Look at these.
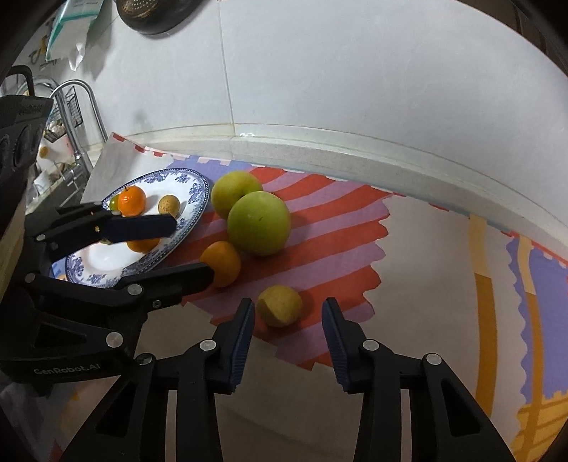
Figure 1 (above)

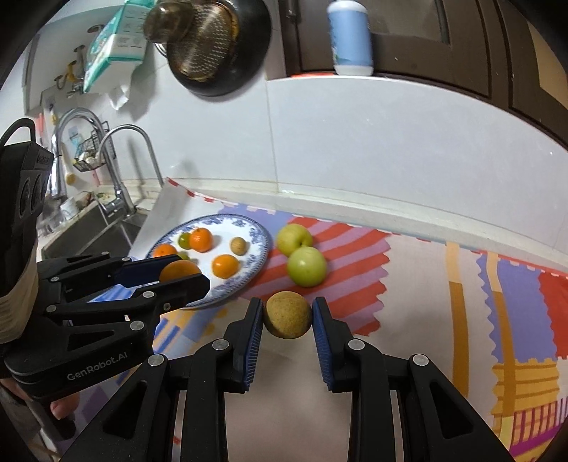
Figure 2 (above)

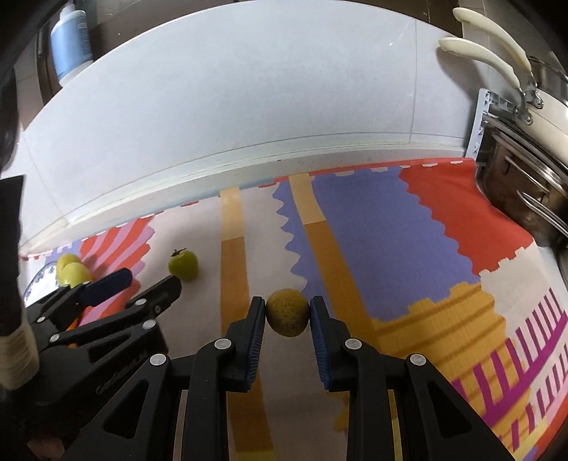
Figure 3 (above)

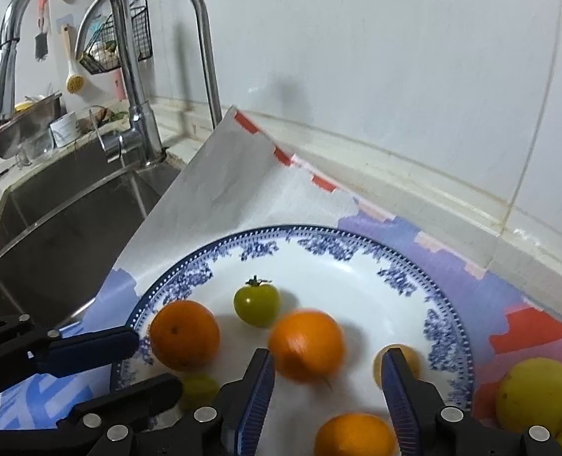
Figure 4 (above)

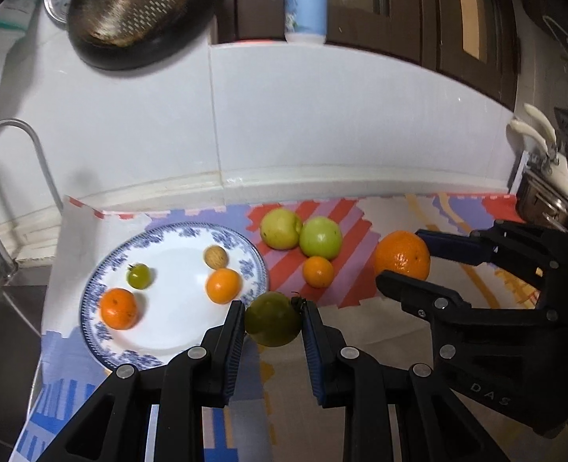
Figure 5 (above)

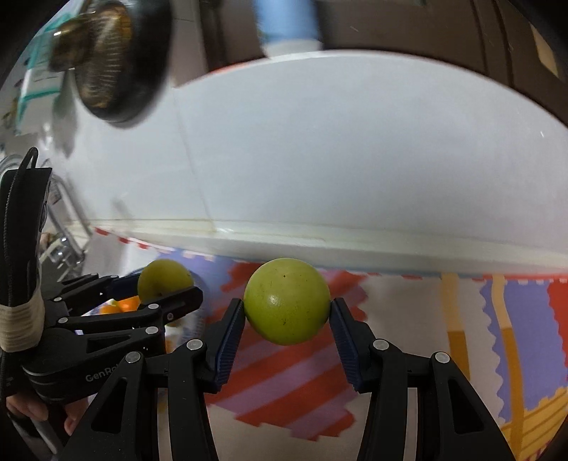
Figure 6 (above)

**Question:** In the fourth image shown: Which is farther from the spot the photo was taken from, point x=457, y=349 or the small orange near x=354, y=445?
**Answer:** Point x=457, y=349.

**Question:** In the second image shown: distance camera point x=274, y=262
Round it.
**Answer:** 31 cm.

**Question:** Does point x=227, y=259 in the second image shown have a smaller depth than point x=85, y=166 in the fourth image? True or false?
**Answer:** True.

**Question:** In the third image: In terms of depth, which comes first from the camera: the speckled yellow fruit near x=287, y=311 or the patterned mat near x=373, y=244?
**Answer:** The speckled yellow fruit.

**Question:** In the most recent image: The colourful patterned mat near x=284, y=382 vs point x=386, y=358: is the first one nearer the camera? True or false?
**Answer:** False.

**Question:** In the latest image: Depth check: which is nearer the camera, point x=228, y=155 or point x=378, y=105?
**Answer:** Point x=378, y=105.

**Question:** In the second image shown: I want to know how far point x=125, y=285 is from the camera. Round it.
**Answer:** 13 cm.

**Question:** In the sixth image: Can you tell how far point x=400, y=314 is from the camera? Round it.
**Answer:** 21 cm.

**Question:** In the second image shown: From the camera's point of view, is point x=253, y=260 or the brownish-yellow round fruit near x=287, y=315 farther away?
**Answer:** Point x=253, y=260.

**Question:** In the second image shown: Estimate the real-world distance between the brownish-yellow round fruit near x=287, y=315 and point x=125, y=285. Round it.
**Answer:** 12 cm.

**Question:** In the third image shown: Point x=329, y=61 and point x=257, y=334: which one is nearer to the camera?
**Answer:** Point x=257, y=334.

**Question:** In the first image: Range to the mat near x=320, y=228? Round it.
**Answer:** 20 cm.

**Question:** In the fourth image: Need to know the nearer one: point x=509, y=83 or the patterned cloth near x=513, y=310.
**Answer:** Point x=509, y=83.

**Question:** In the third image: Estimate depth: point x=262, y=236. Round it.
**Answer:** 22 cm.

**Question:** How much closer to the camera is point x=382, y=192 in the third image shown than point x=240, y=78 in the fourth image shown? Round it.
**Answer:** 11 cm.

